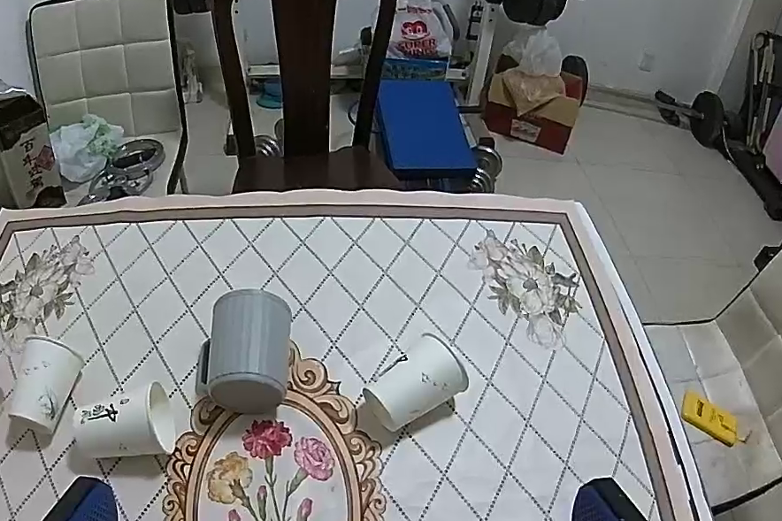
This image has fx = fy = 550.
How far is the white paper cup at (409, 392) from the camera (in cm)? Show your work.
True size ≈ 10.0 cm
Opposite edges: (378, 419), (455, 354)
Size in pixels = √((455 − 378)² + (419 − 354)²) = 101 px
Distance from the camera = focal length × true size ÷ size in pixels = 550 × 10.0 ÷ 101 = 54.5 cm
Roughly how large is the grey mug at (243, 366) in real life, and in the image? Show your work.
True size ≈ 12.6 cm
Opposite edges: (239, 412), (250, 289)
Size in pixels = √((250 − 239)² + (412 − 289)²) = 123 px
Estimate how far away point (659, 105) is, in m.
2.49
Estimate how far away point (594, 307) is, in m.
0.68
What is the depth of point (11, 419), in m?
0.54
